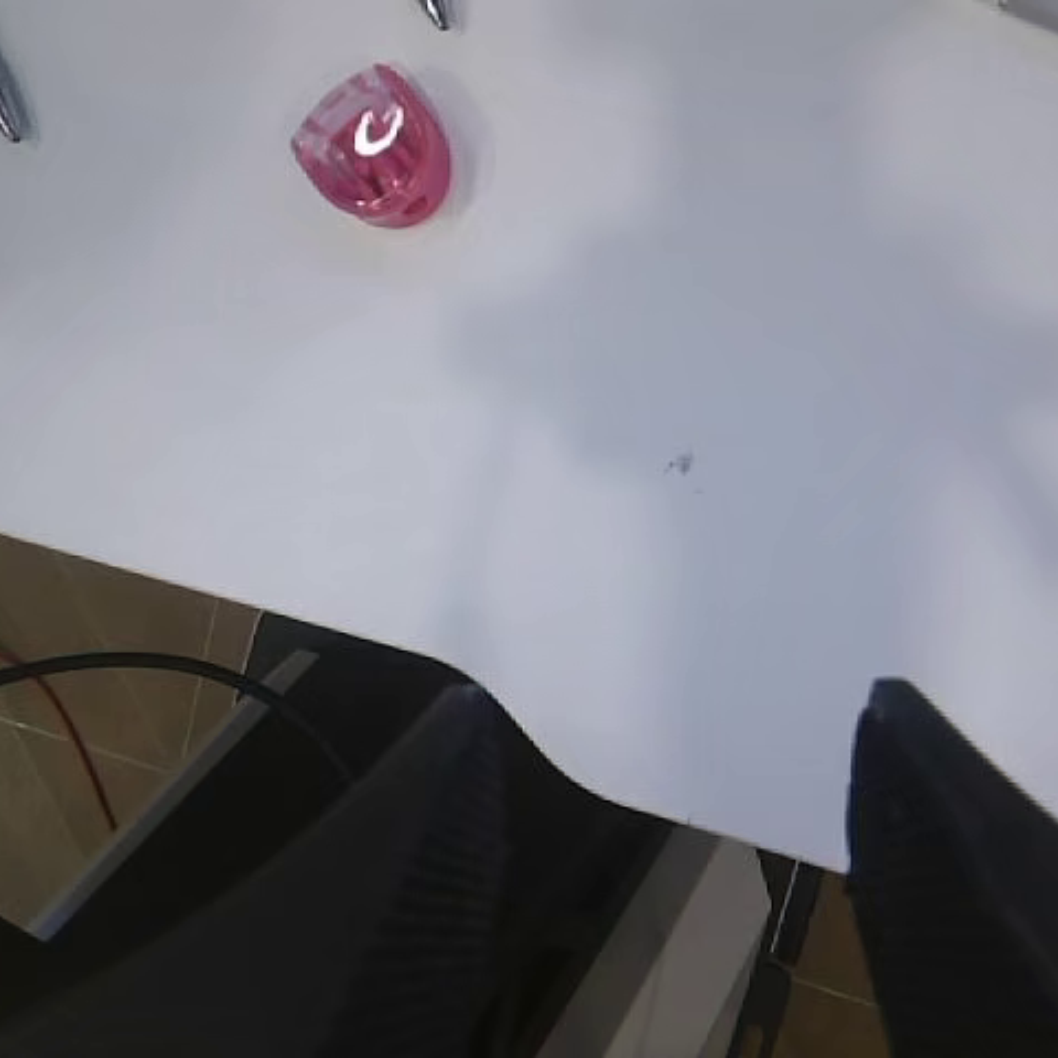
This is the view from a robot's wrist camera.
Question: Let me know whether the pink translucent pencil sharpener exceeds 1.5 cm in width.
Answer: Yes

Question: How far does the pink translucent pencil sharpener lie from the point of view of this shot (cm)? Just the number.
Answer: 29.5

